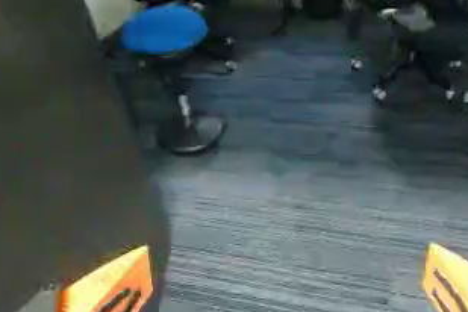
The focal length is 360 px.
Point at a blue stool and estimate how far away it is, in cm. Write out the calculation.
Location: (162, 35)
Edges: (155, 8), (205, 149)
Size in pixels = √((205 − 155)² + (149 − 8)²) = 150 px
Physical size ≈ 59.9 cm
Depth = focal length × physical size / size in pixels = 360 × 59.9 / 150 = 143.8 cm
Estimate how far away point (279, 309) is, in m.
1.110
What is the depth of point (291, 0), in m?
2.983
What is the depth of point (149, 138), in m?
1.750
